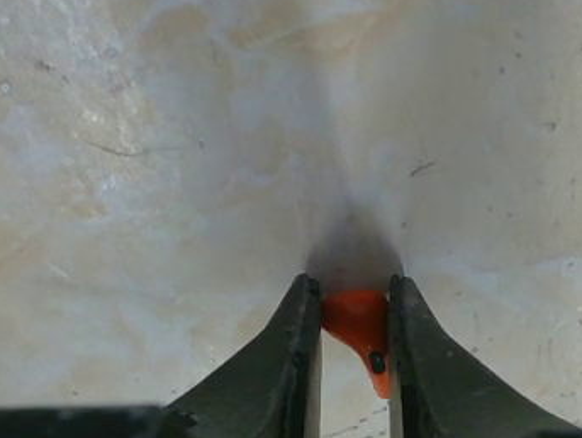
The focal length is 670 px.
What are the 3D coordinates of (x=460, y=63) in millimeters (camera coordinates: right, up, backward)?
(32, 29, -123)

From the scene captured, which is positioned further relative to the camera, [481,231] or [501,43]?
[481,231]

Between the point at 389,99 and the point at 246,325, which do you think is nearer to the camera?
the point at 389,99

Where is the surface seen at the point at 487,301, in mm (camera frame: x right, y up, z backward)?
(46, -19, -150)

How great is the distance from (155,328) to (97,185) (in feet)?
0.128

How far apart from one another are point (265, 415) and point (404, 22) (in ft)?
0.252

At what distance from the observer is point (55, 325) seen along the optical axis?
16.5 cm

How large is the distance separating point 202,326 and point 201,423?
0.286 feet

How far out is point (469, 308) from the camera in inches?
5.97

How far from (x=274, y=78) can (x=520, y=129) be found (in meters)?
0.050

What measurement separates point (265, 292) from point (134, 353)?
0.039m

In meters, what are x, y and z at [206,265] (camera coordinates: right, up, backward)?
(-0.019, -0.010, -0.152)

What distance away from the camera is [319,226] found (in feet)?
0.473

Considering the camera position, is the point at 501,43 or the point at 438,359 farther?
the point at 501,43

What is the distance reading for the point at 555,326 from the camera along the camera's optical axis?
15.2 cm

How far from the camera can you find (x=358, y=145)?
133mm

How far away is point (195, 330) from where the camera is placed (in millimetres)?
162

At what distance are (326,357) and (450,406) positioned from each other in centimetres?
8.6

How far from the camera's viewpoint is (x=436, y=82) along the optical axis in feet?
0.411

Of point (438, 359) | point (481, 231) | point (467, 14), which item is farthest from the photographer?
point (481, 231)

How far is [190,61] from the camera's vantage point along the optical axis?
0.128 metres

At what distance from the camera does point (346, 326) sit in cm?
14.9

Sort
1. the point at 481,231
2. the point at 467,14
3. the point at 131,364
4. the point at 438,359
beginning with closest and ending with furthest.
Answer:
1. the point at 438,359
2. the point at 467,14
3. the point at 481,231
4. the point at 131,364
